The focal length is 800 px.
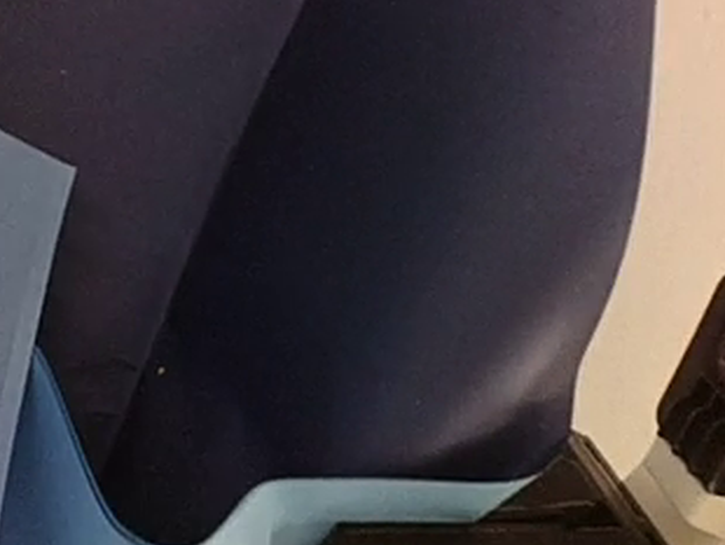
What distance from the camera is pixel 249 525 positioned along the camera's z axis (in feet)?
0.52

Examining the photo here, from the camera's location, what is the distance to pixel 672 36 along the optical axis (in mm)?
609

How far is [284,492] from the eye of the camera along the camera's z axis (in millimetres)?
159

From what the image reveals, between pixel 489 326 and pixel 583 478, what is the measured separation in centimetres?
6.7

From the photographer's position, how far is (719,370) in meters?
0.18

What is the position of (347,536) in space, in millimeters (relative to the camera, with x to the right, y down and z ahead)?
(-4, 57, 165)

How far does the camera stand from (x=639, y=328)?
27.03 inches

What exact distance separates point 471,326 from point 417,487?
3.8 centimetres

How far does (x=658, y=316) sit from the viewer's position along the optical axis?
0.68m

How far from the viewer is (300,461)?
6.91 inches

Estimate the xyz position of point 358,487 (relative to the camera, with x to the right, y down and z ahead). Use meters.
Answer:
(-0.001, 0.045, 0.164)

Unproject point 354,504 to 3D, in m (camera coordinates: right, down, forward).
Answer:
(-0.002, 0.050, 0.167)

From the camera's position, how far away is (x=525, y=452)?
177 mm

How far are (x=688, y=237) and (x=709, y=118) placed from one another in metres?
0.11

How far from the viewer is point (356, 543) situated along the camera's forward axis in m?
0.16
